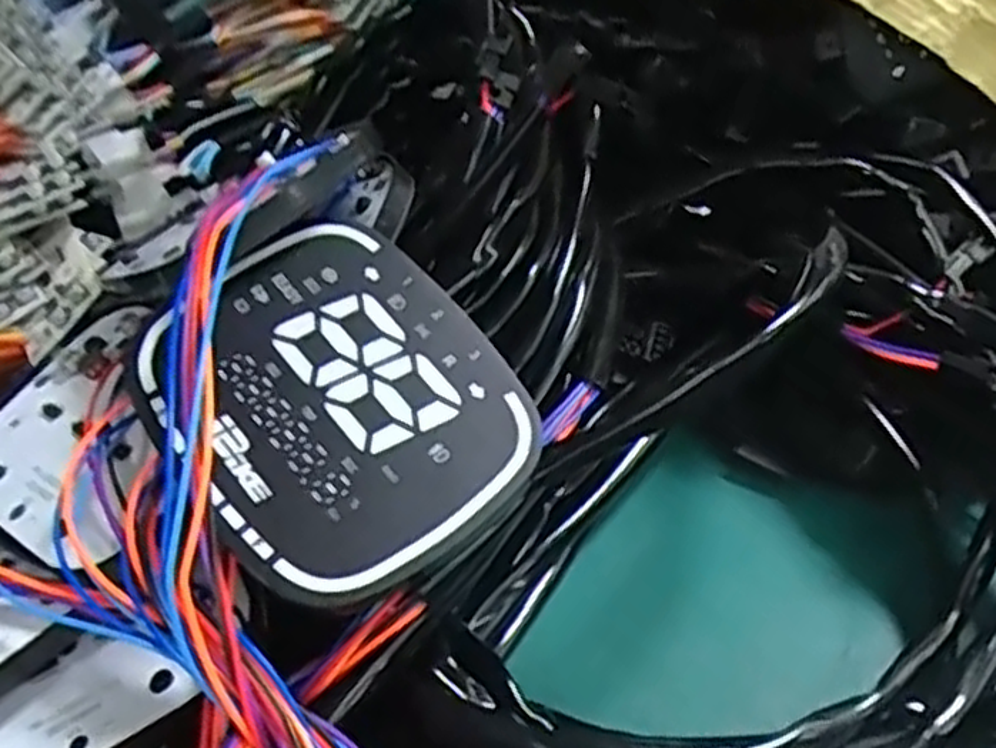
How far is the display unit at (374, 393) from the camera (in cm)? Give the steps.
Opposite edges: (337, 221), (337, 610)
True size ≈ 10.8 cm
Size in the image = 610 - 221 = 389 px
Focal length ≈ 960 px
Distance from the camera = focal length · true size / size in the image = 960 · 10.8 / 389 = 26.7 cm
